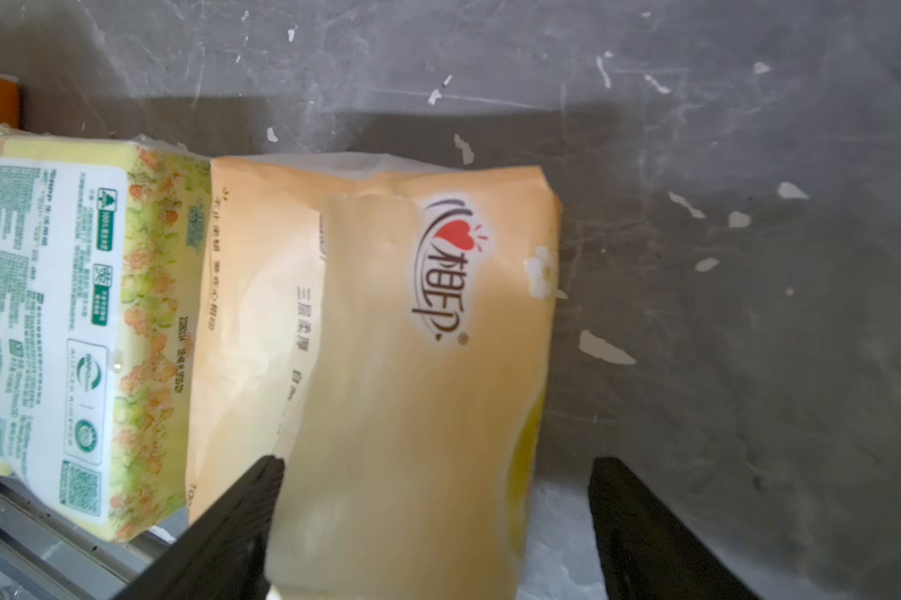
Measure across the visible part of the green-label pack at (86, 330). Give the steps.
Physical size ~ 11.8 cm
Opposite edges: (71, 520), (103, 141)
Size in the image = sqrt((103 - 71)**2 + (520 - 141)**2) = 380 px
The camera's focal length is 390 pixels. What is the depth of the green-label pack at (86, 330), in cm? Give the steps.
Distance = focal length * physical size / size in the image = 390 * 11.8 / 380 = 12.1 cm
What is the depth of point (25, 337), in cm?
13.3
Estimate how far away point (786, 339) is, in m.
0.103
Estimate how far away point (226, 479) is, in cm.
10.3
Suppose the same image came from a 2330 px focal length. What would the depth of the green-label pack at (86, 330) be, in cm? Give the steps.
Distance = focal length * physical size / size in the image = 2330 * 11.8 / 380 = 72.4 cm
